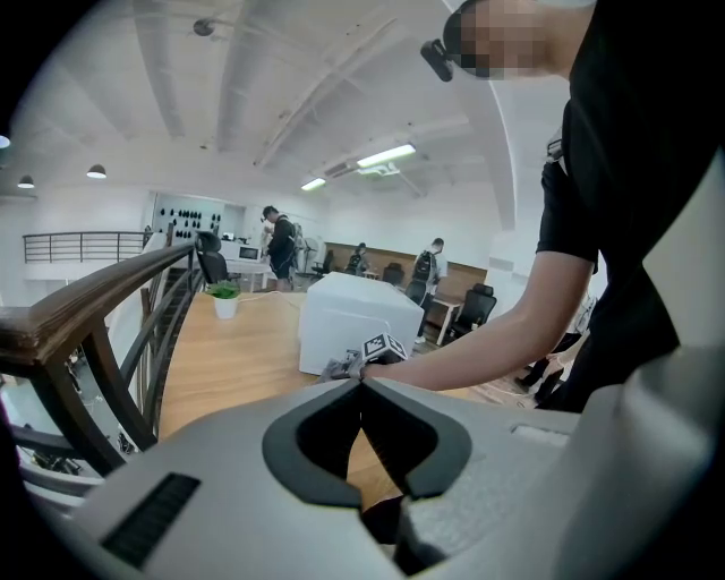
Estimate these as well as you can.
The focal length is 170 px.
Input: The surface at [486, 368] is how far from the surface at [290, 376]? No need to be exact.
Output: About 0.5 m
Input: quick q: the surface at [335, 350] under 0.2 m from the cam?
Output: Nope
Input: Quick one: depth of the surface at [305, 205]? No need to be exact.
Output: About 5.6 m
Input: Tell me how far into the scene the surface at [486, 368] sits, measured from the camera. No need to be exact.
Output: About 0.2 m
